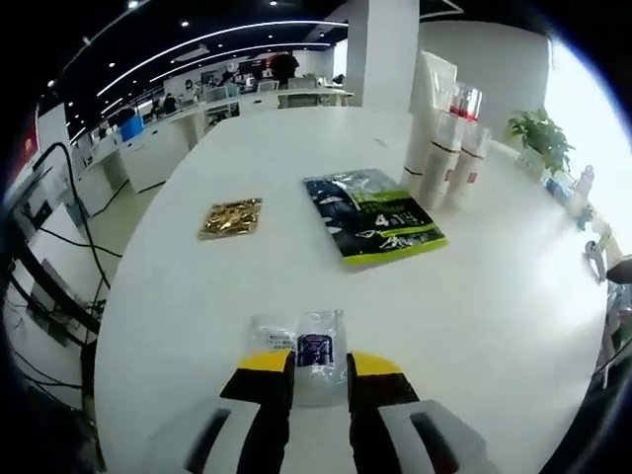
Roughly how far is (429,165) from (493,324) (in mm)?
173

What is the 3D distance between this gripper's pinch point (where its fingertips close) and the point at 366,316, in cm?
3.6

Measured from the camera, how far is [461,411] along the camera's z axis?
0.085m

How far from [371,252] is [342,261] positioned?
0.026 m

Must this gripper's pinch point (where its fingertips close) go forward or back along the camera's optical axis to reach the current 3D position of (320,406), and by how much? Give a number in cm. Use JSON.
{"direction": "back", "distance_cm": 2.7}

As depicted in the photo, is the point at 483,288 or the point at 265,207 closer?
the point at 483,288

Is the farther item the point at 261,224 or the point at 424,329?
the point at 261,224

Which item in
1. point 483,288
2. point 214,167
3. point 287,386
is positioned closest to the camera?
point 287,386

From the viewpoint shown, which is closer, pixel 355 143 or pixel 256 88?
pixel 355 143

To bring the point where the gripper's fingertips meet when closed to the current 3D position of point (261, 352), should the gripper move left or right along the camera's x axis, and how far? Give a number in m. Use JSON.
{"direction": "left", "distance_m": 0.036}

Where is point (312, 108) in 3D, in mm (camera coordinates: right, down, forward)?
(-42, -621, 708)

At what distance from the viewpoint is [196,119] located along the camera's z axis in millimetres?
2132

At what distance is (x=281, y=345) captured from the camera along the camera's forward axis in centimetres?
12.2

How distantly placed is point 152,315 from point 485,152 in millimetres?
374

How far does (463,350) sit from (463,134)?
0.220m

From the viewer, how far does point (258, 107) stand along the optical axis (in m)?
1.663

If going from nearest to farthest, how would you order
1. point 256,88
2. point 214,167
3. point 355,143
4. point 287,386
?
1. point 287,386
2. point 214,167
3. point 355,143
4. point 256,88

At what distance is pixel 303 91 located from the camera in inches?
71.57

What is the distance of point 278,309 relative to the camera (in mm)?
139

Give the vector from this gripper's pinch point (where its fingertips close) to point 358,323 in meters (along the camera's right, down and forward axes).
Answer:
(0.027, -0.006, 0.009)

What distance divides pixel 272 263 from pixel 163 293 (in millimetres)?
104

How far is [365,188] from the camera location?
238mm

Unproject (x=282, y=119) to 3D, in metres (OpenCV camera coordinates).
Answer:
(-0.121, -0.418, 0.529)

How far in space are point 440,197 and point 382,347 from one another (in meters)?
0.181

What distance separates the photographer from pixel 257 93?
204.6 cm

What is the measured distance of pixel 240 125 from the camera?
1.685 feet

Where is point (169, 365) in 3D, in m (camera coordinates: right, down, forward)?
(-0.108, 0.076, 0.102)
